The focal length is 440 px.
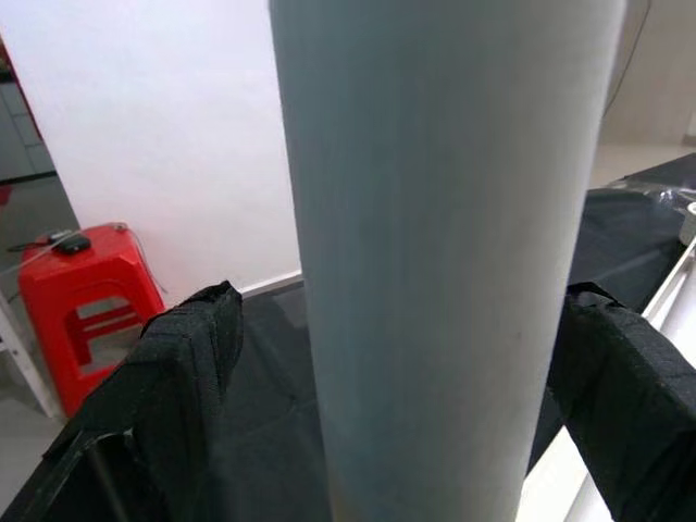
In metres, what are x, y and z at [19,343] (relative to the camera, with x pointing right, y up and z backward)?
(-0.764, -0.199, -1.030)

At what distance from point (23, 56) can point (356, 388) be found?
1.136m

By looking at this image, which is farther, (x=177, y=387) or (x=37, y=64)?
(x=37, y=64)

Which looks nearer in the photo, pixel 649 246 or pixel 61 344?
pixel 649 246

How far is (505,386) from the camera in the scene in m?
0.069

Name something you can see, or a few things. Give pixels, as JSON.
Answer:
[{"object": "leg", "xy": [446, 250]}, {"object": "red stool", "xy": [92, 310]}]

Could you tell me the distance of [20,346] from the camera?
1033 millimetres

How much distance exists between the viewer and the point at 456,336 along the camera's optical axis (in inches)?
2.41

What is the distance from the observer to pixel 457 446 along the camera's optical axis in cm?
7.1

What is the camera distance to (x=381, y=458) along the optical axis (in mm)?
75

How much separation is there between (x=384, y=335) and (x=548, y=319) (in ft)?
0.089

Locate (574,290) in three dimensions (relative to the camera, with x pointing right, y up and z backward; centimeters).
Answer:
(4.8, -0.7, -9.0)

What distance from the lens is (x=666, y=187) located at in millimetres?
644

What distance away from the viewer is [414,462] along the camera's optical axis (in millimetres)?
73

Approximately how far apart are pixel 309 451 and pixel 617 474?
0.760 feet

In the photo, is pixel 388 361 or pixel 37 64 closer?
pixel 388 361

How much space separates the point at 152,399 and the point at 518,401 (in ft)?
0.191

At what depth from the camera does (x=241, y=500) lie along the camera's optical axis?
250mm
